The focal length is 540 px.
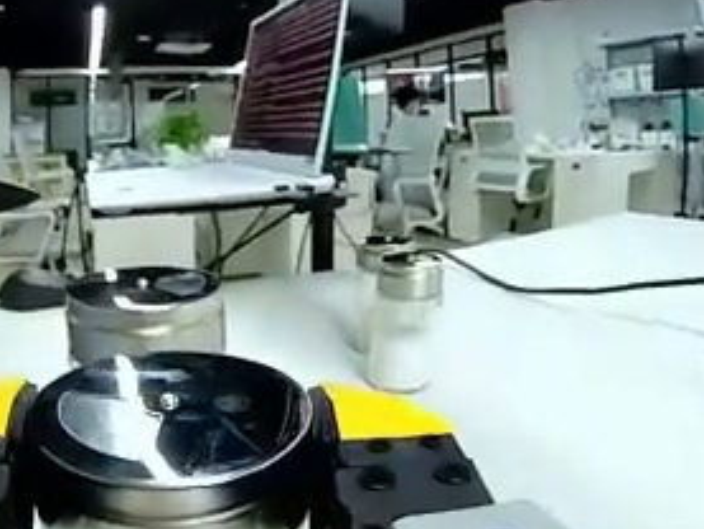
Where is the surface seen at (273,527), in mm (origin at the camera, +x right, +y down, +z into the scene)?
(-10, 48, 88)

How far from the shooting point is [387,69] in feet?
17.912

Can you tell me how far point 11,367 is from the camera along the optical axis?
34.6 cm

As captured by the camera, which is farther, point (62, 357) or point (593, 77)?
point (593, 77)

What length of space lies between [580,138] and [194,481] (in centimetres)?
548.6

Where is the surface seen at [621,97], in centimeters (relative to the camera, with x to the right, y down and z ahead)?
(268.8, -134.7, 452.8)

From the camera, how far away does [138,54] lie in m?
4.359

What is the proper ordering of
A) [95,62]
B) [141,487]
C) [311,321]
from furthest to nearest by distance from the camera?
[95,62]
[311,321]
[141,487]

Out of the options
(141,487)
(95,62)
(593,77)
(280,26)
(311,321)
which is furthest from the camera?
(593,77)

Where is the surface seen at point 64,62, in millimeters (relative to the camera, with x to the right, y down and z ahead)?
(-2584, -1825, 4123)

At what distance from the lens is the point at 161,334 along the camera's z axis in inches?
6.04

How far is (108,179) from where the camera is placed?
0.656 m

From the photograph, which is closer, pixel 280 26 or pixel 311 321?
pixel 311 321

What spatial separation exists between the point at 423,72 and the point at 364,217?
3.828 m

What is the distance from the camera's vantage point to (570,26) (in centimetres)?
474.0

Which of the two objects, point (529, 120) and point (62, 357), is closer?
point (62, 357)

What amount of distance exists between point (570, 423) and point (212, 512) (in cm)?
29.5

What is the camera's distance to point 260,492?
0.269 feet

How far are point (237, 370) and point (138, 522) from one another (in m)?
0.041

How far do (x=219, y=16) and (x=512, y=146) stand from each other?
9.729 ft

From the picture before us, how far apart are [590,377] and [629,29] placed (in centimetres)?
519.1

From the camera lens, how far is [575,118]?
4903 millimetres

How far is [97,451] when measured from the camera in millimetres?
77
